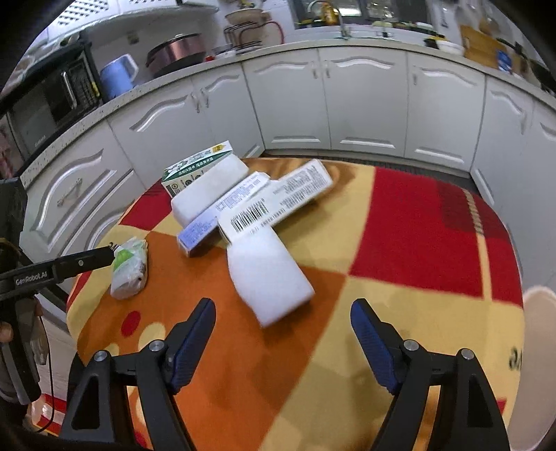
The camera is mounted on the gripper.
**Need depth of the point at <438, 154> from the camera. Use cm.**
90.7

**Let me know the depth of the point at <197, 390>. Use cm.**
12.2

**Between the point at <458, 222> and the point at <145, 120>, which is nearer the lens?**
point at <458, 222>

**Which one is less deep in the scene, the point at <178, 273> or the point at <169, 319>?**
point at <169, 319>

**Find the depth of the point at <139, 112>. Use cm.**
51.2

